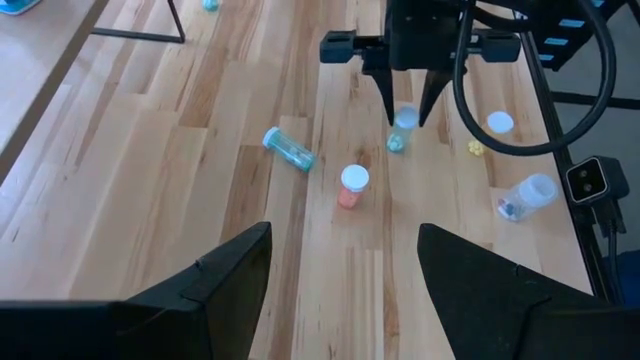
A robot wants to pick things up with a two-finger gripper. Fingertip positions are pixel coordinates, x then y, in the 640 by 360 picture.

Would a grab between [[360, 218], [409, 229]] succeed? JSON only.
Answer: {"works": false, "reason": "misses"}

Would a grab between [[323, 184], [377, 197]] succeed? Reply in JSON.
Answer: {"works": true}

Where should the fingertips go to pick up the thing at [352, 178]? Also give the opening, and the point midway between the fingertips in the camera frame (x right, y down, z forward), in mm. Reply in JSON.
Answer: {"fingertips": [[330, 181], [372, 196]], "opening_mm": 47, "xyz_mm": [31, 7, 348]}

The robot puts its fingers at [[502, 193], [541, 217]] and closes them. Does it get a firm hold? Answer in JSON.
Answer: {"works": true}

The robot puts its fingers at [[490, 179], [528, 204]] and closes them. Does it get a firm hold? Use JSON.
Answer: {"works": false, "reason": "finger_hits_object"}

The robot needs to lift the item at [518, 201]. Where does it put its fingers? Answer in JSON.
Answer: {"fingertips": [[502, 179], [546, 220]]}

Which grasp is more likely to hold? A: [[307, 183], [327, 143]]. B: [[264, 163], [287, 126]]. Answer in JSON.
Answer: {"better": "B", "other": "slips"}

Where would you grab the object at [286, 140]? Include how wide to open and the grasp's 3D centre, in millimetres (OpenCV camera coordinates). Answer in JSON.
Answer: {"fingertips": [[280, 165], [300, 139]], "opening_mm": 44, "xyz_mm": [-39, -37, 394]}

